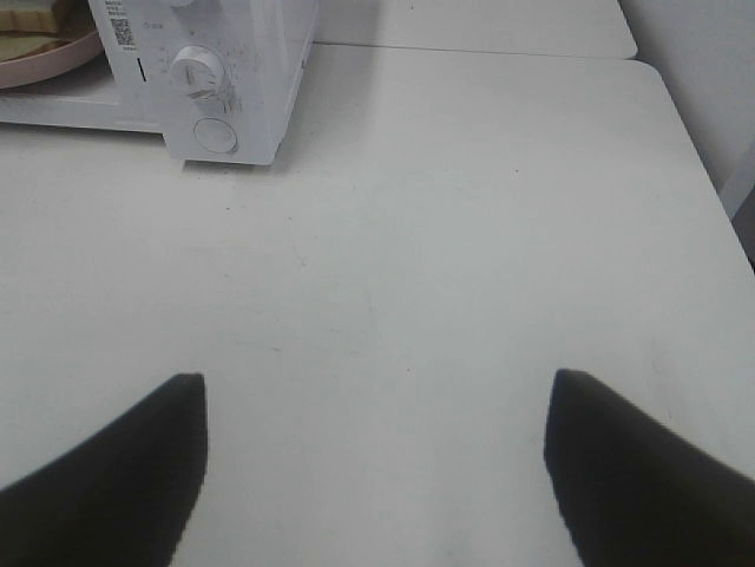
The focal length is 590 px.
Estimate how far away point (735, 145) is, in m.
0.566
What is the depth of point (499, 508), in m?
0.347
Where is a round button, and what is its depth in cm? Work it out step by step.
Position in the image: (216, 136)
Edges: (195, 135), (235, 135)
Size in pixels = 235 - 195 = 40 px
Physical size ≈ 3.5 cm
Depth = focal length × physical size / size in pixels = 590 × 3.5 / 40 = 51.6 cm
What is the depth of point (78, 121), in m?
0.532
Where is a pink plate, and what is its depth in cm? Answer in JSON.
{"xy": [51, 64], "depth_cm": 52.5}
